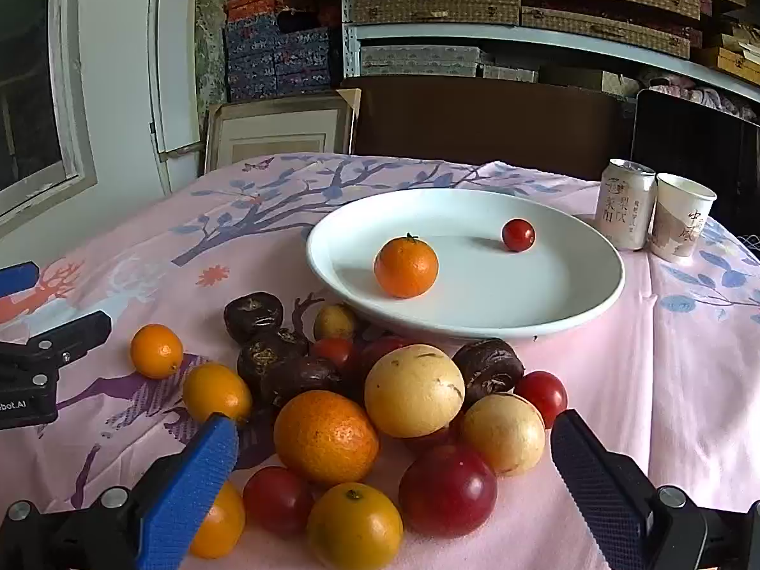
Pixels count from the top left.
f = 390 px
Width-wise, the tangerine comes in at 4.5cm.
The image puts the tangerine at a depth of 26.5cm.
